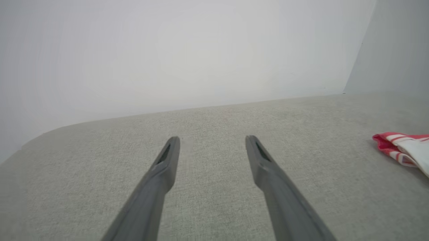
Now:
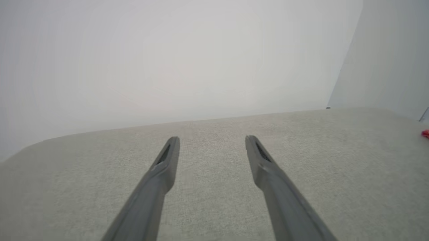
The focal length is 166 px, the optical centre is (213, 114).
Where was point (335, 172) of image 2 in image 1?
[356, 155]
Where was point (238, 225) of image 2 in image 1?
[252, 208]
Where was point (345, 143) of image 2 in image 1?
[365, 126]
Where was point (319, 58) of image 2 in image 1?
[335, 39]
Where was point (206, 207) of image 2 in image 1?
[218, 190]
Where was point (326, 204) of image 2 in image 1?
[348, 188]
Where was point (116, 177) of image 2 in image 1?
[125, 161]
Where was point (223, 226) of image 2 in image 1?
[236, 209]
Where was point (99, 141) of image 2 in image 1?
[108, 128]
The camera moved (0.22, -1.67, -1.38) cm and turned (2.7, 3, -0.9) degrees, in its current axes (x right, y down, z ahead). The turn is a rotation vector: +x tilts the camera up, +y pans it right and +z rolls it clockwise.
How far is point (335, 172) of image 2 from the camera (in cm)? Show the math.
Same point in image 1: (356, 155)
Lens distortion: too large to triangulate
Estimated depth ≈ 25.5 cm
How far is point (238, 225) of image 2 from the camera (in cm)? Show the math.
Same point in image 1: (252, 208)
Lens distortion: small
Corrected for the turn = (252, 208) rotated by (-2.7, -3, 0.9) degrees = (242, 218)
Parallax in y = 218 - 225 = -7 px, too small to triangulate
Estimated depth ≈ 18.9 cm
